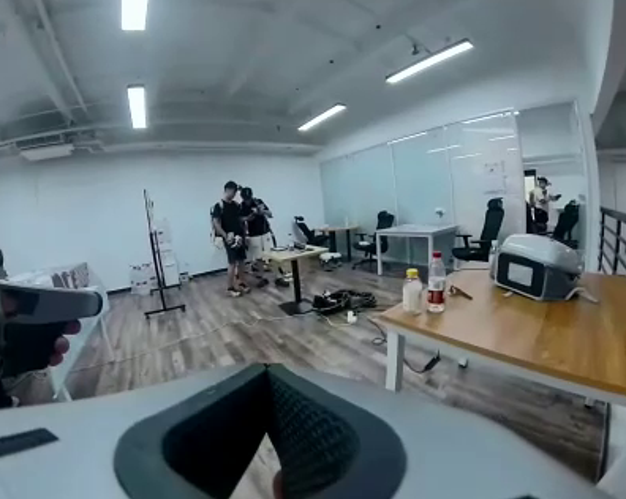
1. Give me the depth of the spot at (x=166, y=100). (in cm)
348.3
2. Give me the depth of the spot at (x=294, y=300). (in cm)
316.8
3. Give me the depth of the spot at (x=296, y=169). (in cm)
592.1
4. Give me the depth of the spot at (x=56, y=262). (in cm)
301.5
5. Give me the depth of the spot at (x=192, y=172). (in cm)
450.8
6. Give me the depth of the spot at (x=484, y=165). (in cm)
324.1
